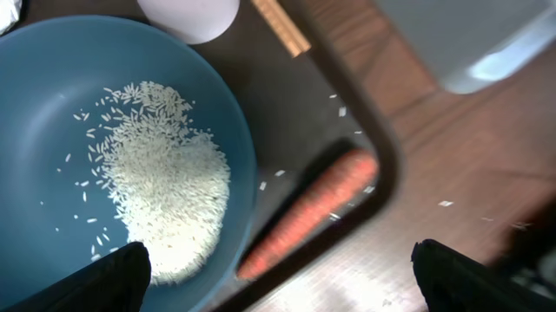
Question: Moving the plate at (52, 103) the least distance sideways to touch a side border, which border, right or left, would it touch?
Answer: left

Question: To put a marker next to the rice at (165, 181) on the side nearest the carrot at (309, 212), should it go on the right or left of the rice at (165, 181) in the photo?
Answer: right

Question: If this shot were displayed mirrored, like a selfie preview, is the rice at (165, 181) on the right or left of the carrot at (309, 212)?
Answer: right

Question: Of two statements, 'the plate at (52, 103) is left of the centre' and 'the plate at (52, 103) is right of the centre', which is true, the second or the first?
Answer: the first

